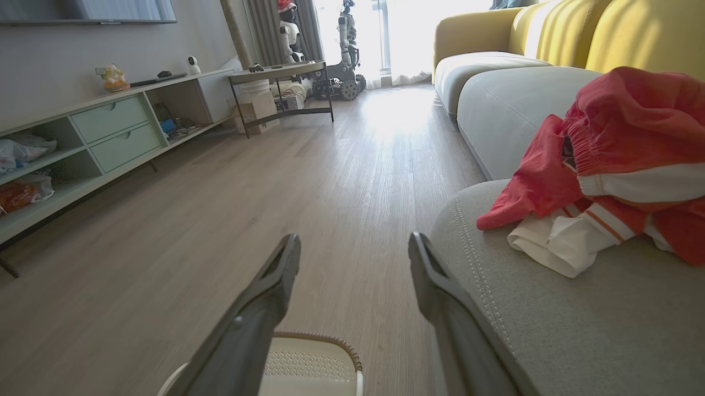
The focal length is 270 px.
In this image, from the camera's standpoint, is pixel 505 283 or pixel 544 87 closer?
pixel 505 283

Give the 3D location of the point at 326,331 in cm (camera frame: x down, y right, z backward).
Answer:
(31.0, -5.6, -63.3)

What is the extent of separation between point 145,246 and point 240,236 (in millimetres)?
399

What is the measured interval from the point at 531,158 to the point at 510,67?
1.449 meters

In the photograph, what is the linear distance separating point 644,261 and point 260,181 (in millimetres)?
1444

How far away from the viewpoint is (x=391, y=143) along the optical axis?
1.707 m

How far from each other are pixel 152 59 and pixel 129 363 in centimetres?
218.3

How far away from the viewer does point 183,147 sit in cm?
229.1

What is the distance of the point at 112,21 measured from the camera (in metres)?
1.665

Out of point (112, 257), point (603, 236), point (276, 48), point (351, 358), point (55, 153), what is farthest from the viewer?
point (276, 48)

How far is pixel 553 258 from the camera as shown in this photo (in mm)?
266

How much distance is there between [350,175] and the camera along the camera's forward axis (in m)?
1.374

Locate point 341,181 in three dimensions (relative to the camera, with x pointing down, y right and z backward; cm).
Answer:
(-7.8, -4.8, -131.8)

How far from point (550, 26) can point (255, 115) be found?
6.990 ft

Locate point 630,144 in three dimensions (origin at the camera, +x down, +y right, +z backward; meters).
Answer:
(-0.043, 0.222, -0.209)

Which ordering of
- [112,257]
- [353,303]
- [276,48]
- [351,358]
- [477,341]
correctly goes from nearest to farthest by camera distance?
[477,341] < [351,358] < [353,303] < [112,257] < [276,48]

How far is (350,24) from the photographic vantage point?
3018mm

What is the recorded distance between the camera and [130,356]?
0.647m

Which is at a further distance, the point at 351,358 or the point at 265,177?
the point at 265,177

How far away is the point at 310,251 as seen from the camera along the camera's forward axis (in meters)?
0.901

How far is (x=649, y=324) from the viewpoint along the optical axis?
19.8cm

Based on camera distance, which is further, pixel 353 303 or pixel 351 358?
pixel 353 303

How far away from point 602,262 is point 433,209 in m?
0.765
